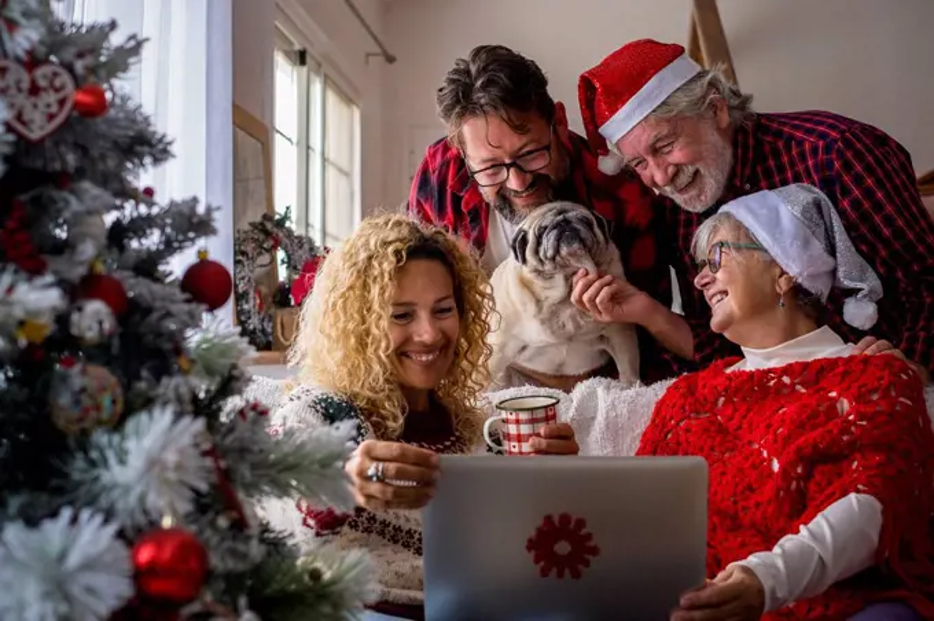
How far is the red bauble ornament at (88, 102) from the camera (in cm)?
73.0
